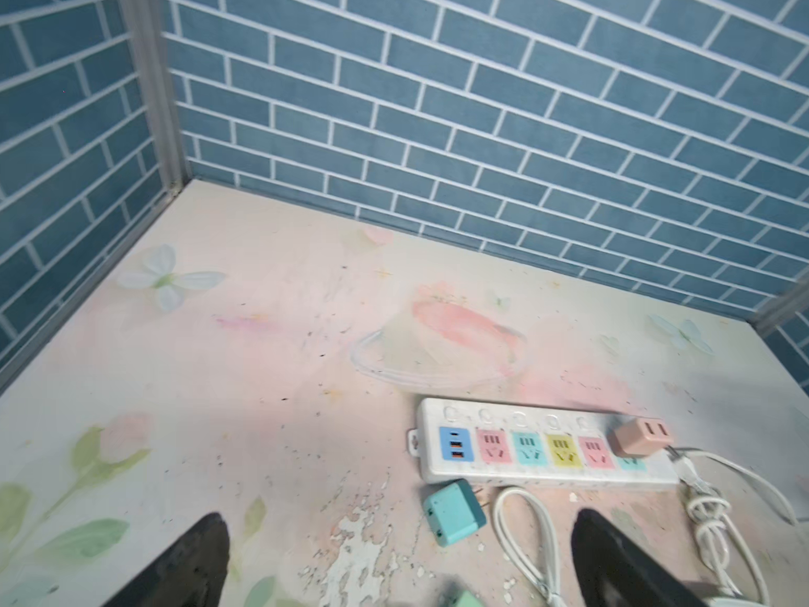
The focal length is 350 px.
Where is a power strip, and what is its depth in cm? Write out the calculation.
Location: (481, 442)
Edge pixels: (542, 485), (545, 408)
Size in pixels = sqrt((545 - 542)^2 + (485 - 408)^2) = 77 px
Real size ≈ 8.2 cm
Distance from the camera = focal length * real size / size in pixels = 350 * 8.2 / 77 = 37.3 cm
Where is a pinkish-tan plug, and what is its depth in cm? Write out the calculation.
Location: (642, 435)
Edge pixels: (632, 420), (648, 455)
Size in pixels = sqrt((648 - 632)^2 + (455 - 420)^2) = 38 px
Real size ≈ 4.2 cm
Distance from the camera = focal length * real size / size in pixels = 350 * 4.2 / 38 = 38.7 cm
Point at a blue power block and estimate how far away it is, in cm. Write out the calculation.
Location: (453, 512)
Edge pixels: (429, 525), (477, 500)
Size in pixels = sqrt((477 - 429)^2 + (525 - 500)^2) = 54 px
Real size ≈ 4.9 cm
Distance from the camera = focal length * real size / size in pixels = 350 * 4.9 / 54 = 31.8 cm
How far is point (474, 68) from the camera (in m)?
0.486
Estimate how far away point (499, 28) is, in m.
0.453
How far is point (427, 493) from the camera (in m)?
0.355
